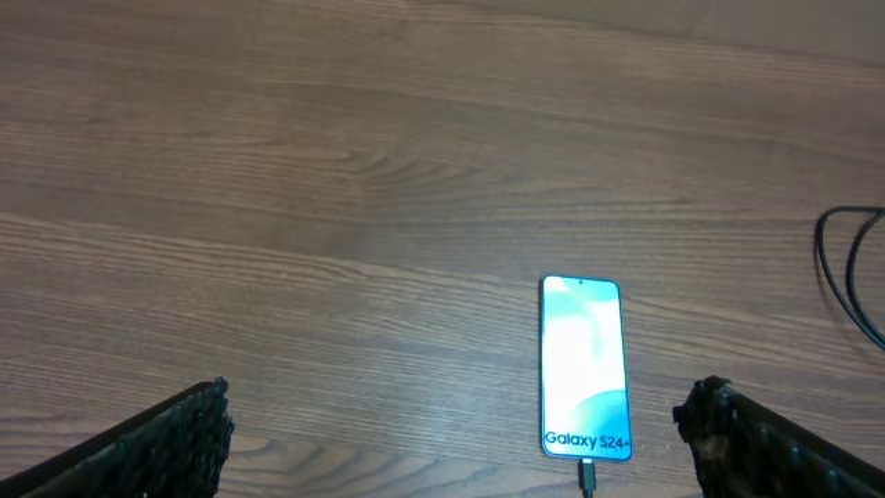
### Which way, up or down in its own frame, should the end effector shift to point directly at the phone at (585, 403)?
Down

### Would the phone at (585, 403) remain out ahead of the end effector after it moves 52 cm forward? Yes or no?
No

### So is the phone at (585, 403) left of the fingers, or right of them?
Right

